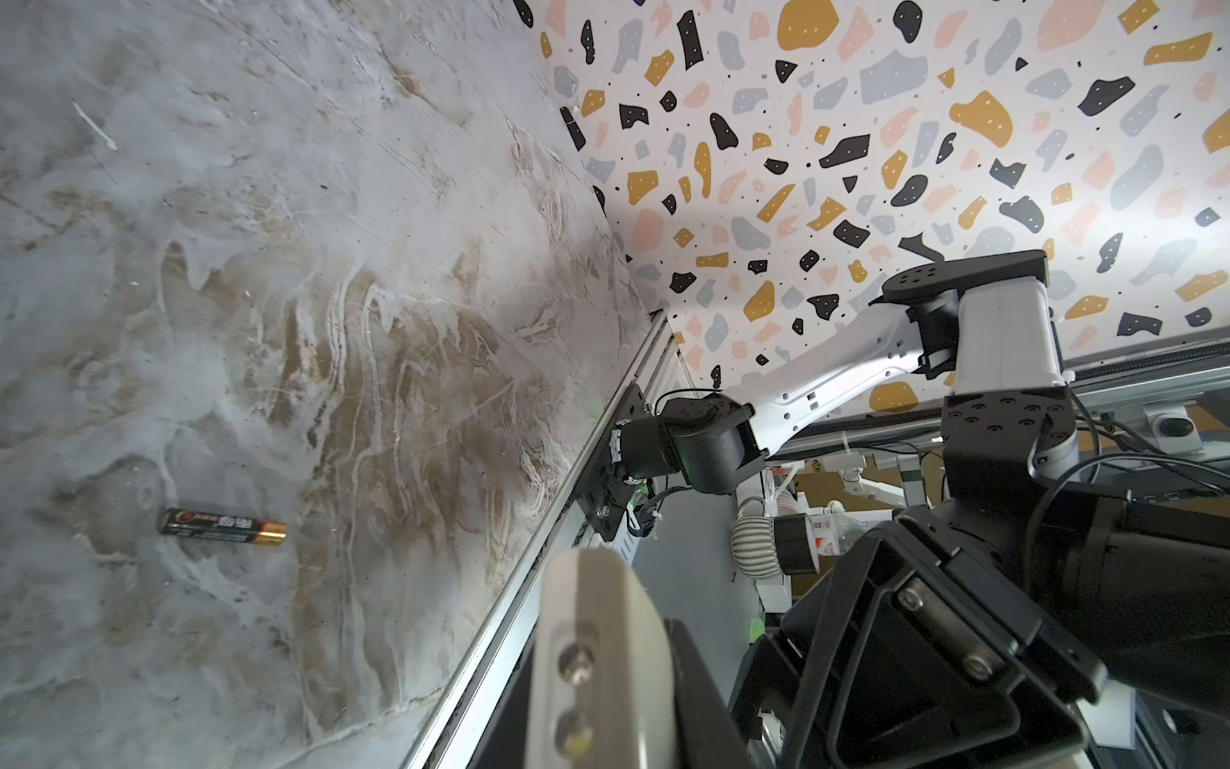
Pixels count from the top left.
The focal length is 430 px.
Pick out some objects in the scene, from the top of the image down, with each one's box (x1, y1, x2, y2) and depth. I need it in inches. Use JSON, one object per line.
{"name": "black and copper battery", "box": [159, 508, 288, 547], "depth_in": 7.0}
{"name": "white ribbed hose", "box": [731, 516, 782, 580], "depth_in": 29.2}

